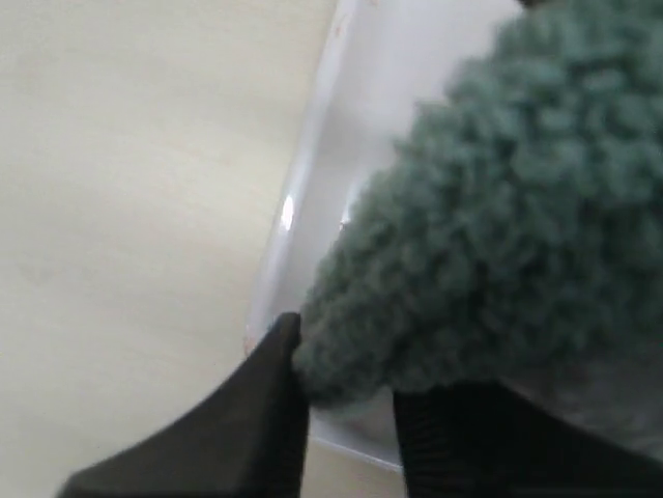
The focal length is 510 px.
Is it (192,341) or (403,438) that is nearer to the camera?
(403,438)

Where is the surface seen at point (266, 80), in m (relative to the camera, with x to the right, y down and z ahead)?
(-0.022, -0.052, 0.180)

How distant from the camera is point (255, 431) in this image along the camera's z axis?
0.07 meters

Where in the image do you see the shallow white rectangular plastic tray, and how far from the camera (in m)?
(311, 197), 0.172 m

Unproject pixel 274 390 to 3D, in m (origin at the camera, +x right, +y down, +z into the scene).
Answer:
(-0.009, 0.026, 0.081)

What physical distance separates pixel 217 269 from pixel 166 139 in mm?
50

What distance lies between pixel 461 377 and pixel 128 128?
0.15m

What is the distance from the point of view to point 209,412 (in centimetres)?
7.5

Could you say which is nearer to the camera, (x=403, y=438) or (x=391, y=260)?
(x=391, y=260)

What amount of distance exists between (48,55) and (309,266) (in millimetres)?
128

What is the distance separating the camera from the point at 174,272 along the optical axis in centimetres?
17.5

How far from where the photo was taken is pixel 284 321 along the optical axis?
111 mm

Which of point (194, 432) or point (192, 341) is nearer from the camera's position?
point (194, 432)

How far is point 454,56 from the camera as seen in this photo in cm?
17.1

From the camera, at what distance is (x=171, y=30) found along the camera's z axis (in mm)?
188

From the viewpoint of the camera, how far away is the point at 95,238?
0.591 feet

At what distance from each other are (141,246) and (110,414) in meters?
0.06

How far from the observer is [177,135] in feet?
0.60
